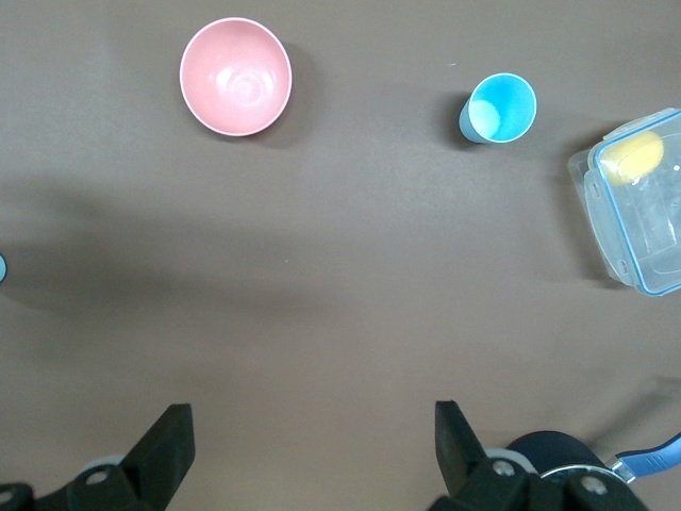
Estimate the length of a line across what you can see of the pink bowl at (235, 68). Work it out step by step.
Physical span ≈ 13.6 cm
Edge pixels: (180, 77), (292, 77)
Span in pixels = 292 − 180 = 112 px
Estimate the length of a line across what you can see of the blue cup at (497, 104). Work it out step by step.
Physical span ≈ 8.3 cm
Edge pixels: (497, 73), (497, 142)
Span in pixels = 142 − 73 = 69 px
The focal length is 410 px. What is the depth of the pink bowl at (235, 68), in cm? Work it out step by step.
Distance from the camera = focal length × physical span / span in pixels = 410 × 13.6 / 112 = 49.8 cm
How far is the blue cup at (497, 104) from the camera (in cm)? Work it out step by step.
Distance from the camera = focal length × physical span / span in pixels = 410 × 8.3 / 69 = 49.3 cm
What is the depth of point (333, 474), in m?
0.628
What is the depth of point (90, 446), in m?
0.627
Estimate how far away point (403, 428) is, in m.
0.615
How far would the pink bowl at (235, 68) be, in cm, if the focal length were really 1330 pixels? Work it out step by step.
Distance from the camera = focal length × physical span / span in pixels = 1330 × 13.6 / 112 = 161.5 cm
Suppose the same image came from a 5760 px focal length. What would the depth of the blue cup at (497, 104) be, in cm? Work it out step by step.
Distance from the camera = focal length × physical span / span in pixels = 5760 × 8.3 / 69 = 692.9 cm
